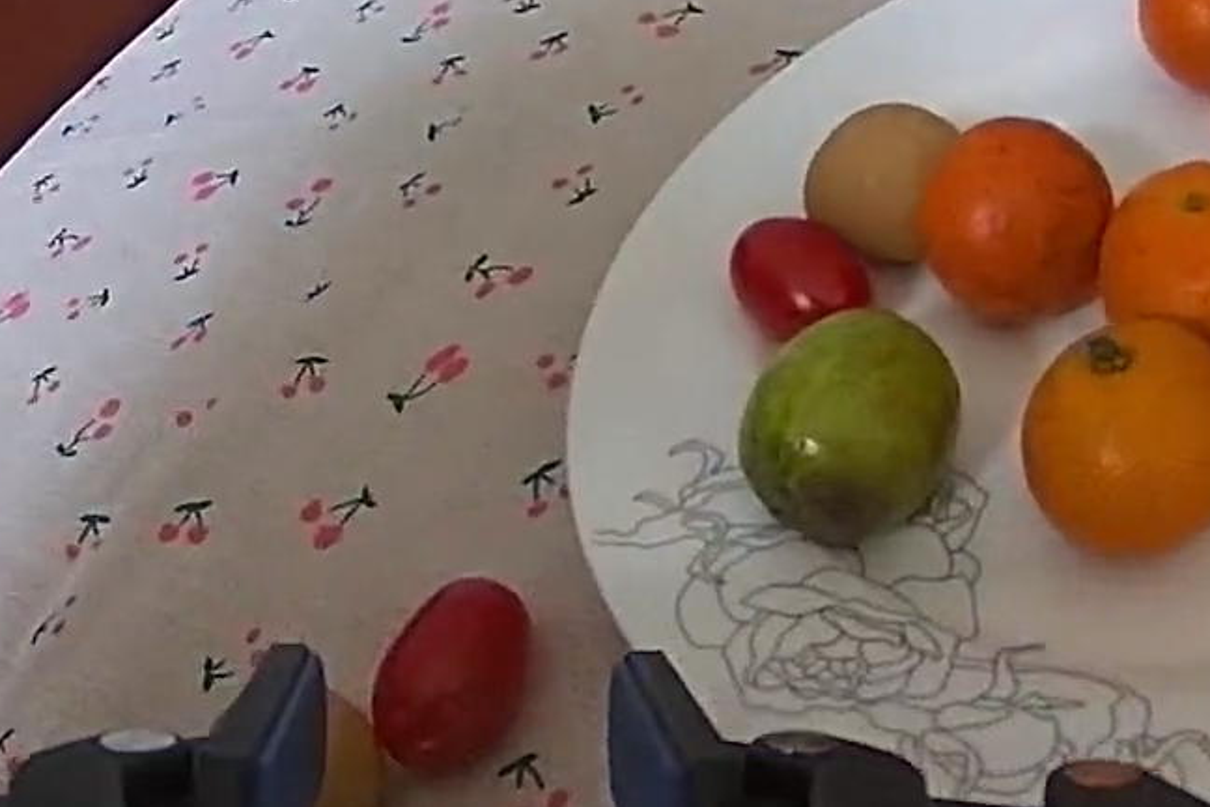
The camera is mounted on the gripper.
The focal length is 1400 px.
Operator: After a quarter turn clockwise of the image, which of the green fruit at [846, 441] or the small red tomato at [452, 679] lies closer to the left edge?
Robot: The small red tomato
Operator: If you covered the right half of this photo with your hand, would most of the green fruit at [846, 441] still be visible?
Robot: No
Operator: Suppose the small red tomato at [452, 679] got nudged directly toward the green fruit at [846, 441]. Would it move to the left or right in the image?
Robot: Right
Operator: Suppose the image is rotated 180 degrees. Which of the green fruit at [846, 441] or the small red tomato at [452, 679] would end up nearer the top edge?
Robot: The small red tomato
